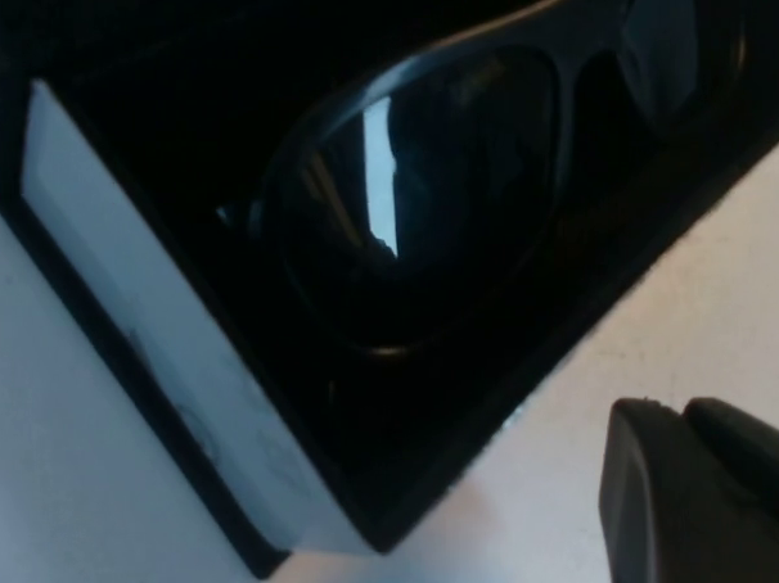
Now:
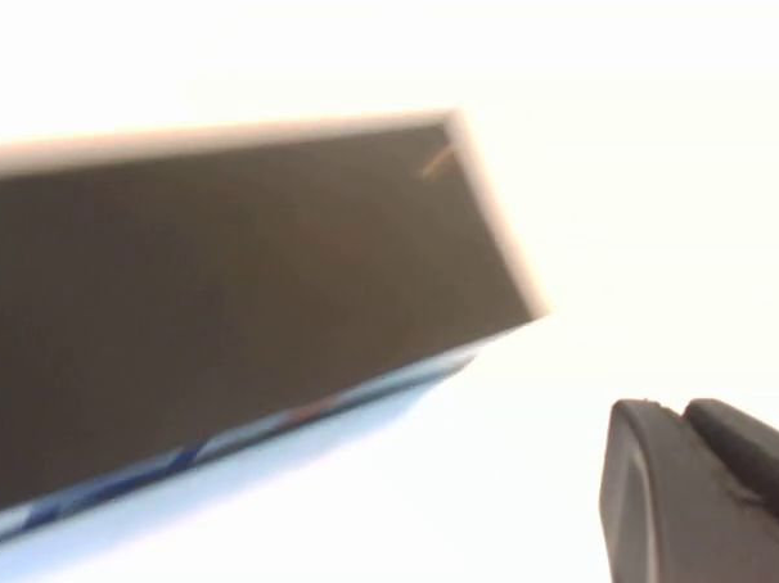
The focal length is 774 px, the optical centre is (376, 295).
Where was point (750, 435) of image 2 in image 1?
on the gripper
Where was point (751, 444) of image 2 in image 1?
on the gripper
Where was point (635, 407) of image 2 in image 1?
on the gripper
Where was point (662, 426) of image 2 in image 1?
on the gripper
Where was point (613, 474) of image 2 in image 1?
on the gripper
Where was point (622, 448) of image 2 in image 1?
on the gripper
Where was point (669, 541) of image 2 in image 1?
on the gripper
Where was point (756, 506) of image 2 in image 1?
on the gripper
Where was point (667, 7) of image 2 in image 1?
out of view
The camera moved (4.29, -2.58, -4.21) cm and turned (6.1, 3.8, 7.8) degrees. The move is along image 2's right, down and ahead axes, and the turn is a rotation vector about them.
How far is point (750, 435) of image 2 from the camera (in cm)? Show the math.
In image 1: it moves with the camera, so can't triangulate
Depth by eye ≈ 9.9 cm
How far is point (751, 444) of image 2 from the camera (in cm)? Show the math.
In image 1: it moves with the camera, so can't triangulate
Depth by eye ≈ 9.6 cm
